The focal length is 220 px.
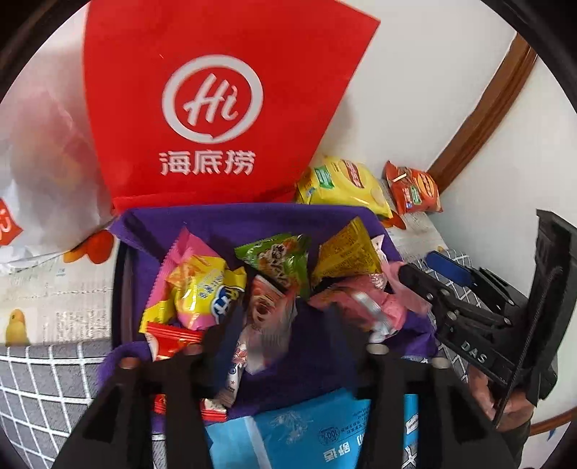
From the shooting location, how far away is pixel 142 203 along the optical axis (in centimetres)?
20.6

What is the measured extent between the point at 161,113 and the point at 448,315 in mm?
258

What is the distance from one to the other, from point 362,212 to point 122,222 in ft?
1.018

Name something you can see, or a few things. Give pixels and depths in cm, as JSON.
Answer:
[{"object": "blurred reddish-white packet", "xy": [267, 317], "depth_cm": 19.1}, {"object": "red Haidilao bag", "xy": [216, 108], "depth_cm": 15.2}, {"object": "pink packet", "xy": [364, 306], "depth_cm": 20.1}, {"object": "blue pack", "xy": [306, 429], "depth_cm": 11.4}, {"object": "purple felt basket", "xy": [252, 224], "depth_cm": 26.2}]

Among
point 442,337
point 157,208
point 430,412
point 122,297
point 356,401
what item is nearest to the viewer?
point 430,412

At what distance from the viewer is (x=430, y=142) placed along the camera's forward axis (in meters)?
0.404

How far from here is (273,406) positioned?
13.4 centimetres

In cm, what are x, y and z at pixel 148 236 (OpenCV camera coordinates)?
(-14.9, -1.4, 21.0)

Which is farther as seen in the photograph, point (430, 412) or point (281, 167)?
point (281, 167)

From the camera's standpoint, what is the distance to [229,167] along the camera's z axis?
209mm

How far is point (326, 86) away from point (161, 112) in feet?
0.467

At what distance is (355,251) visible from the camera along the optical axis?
0.206 meters

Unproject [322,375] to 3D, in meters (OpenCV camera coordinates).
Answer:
(0.037, 0.121, 0.189)

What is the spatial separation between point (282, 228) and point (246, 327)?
13.9 cm

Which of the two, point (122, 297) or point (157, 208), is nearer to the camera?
point (122, 297)

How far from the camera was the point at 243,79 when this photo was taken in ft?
0.445

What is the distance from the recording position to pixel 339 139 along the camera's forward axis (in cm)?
34.8

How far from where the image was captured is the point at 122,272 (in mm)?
175
